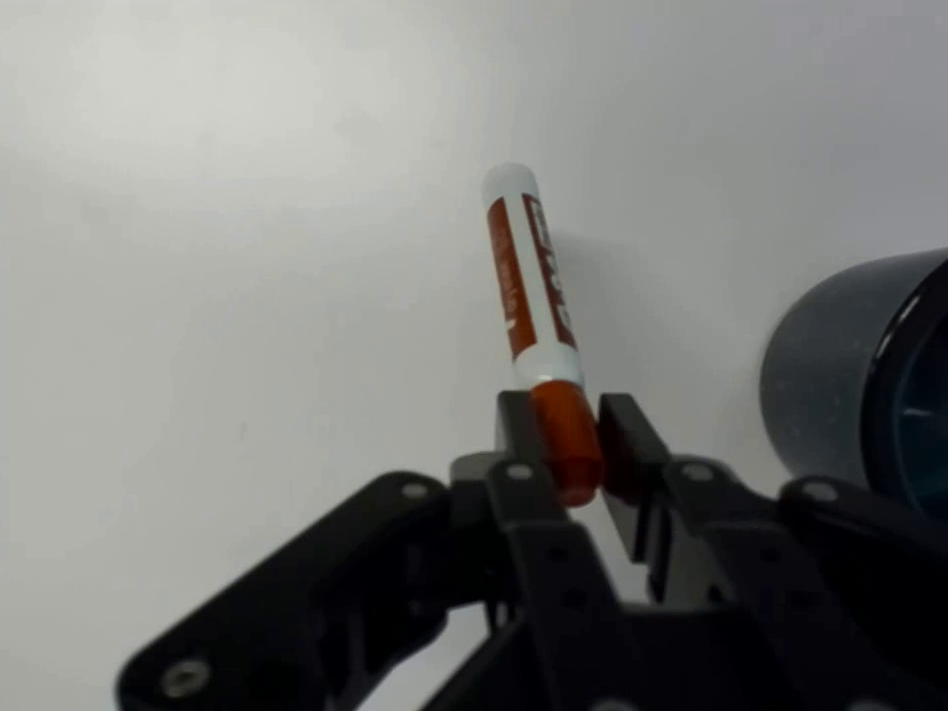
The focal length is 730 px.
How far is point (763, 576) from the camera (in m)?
0.093
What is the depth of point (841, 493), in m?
0.119
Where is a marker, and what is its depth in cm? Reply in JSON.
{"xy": [529, 270], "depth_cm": 19.8}
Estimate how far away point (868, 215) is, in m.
0.271
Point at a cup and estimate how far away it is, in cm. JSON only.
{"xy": [822, 368], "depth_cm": 21.8}
